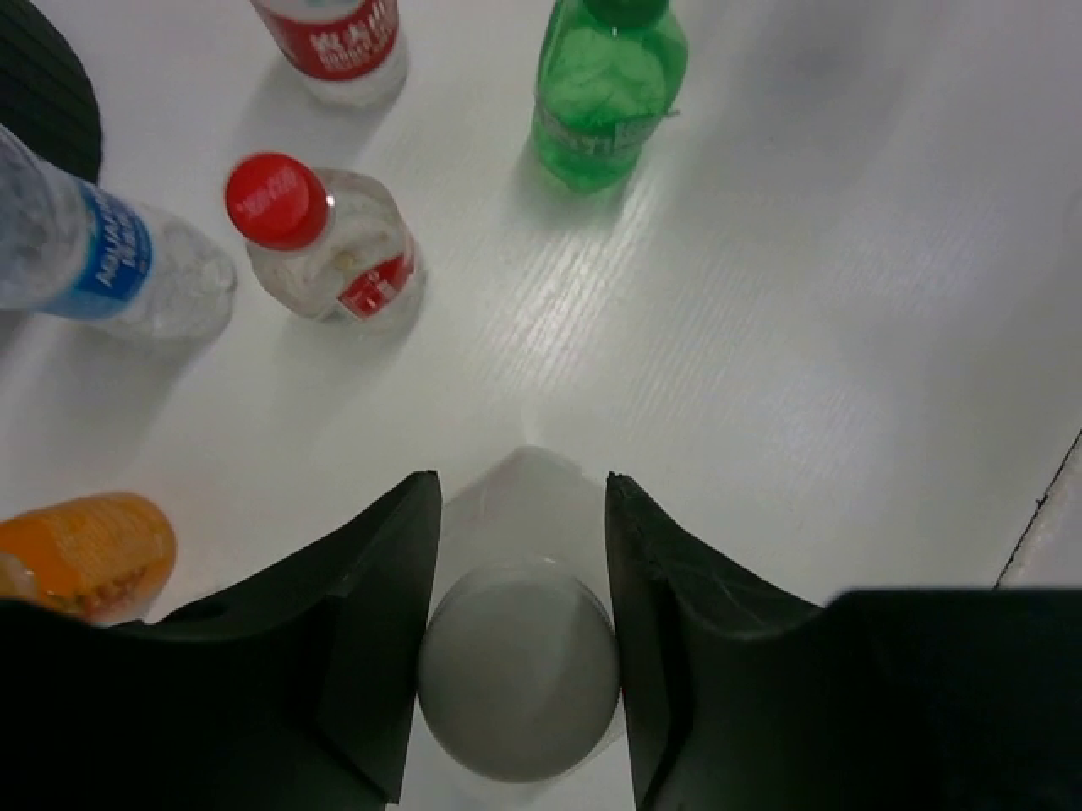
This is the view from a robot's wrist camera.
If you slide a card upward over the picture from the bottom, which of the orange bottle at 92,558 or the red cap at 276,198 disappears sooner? the orange bottle
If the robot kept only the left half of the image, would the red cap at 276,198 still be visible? yes
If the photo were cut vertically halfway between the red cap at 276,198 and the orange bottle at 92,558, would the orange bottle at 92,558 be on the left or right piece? left
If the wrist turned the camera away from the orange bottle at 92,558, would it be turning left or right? right
